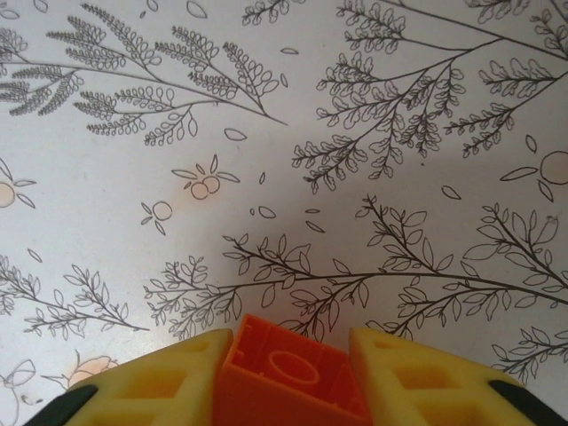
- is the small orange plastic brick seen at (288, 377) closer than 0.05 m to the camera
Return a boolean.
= False
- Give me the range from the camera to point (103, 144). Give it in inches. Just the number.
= 4.0
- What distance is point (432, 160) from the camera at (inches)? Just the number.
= 3.6
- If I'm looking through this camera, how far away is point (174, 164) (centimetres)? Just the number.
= 10.0
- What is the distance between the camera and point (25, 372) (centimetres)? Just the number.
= 10.8
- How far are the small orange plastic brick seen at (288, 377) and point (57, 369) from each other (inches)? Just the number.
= 3.1
